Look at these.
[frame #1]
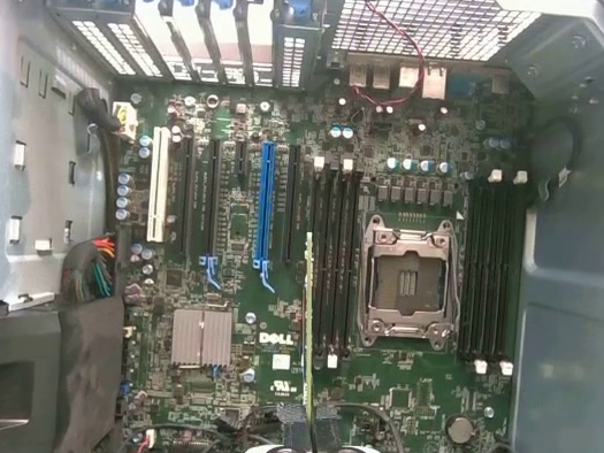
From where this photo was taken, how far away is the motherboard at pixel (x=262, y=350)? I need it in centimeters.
35.2 cm

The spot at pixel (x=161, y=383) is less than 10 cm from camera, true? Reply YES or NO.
NO

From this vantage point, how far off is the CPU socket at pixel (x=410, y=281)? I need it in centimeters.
35.8 cm

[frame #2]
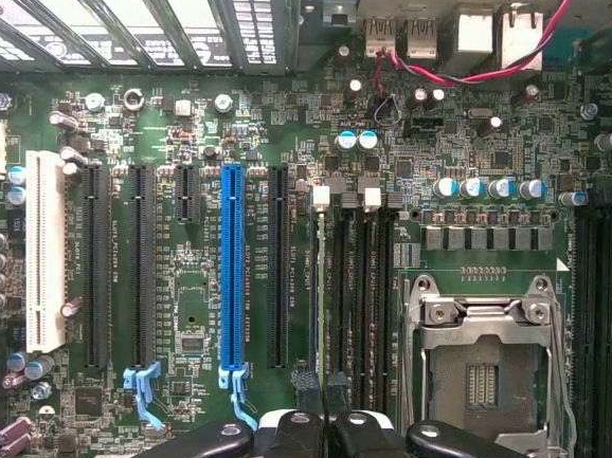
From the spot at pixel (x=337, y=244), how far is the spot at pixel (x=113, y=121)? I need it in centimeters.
11.6 cm

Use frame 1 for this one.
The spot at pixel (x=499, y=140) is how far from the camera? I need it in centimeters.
36.7 cm

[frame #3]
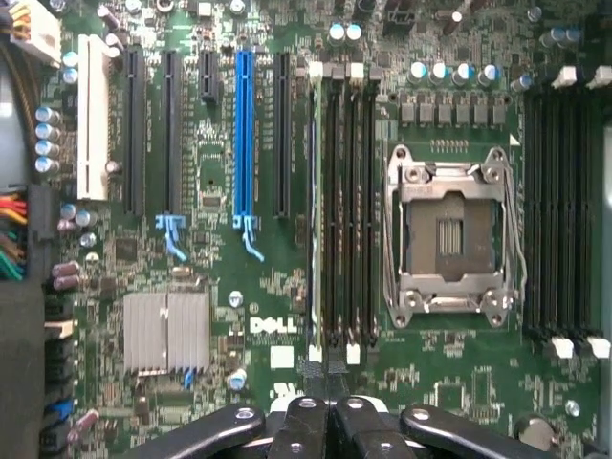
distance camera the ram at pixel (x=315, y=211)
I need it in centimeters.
20.0 cm

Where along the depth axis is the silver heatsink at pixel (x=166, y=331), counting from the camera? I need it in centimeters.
20.6 cm

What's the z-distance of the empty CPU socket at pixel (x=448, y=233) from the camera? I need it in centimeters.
21.4 cm

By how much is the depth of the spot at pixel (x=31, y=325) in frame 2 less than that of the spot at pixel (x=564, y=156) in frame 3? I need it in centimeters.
3.9 cm

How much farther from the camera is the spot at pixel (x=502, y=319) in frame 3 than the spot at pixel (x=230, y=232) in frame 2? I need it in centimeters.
3.2 cm

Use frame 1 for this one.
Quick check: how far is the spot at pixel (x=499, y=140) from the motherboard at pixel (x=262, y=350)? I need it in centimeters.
25.0 cm

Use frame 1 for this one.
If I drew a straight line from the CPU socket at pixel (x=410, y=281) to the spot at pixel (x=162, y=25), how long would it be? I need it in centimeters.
24.8 cm

